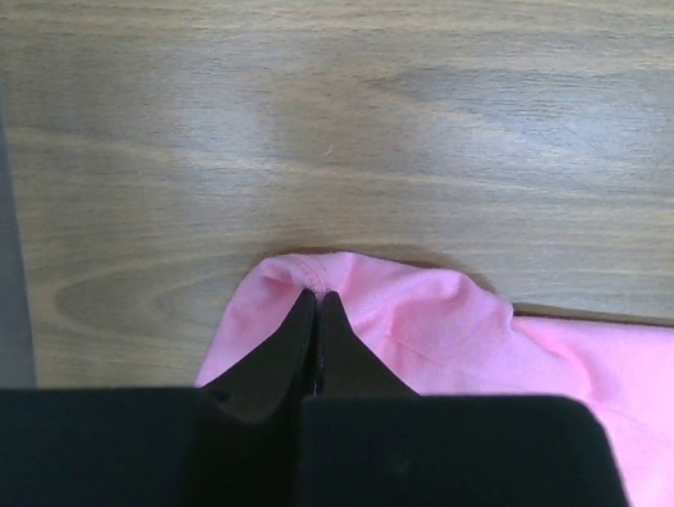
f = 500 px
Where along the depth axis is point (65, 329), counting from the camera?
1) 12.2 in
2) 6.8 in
2
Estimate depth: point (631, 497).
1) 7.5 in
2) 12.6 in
1
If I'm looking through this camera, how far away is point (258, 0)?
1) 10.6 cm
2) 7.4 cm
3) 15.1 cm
3
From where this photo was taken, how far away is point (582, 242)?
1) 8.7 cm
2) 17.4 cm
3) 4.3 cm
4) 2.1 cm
2
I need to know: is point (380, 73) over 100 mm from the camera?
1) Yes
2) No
1
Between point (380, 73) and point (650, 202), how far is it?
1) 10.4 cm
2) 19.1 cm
1
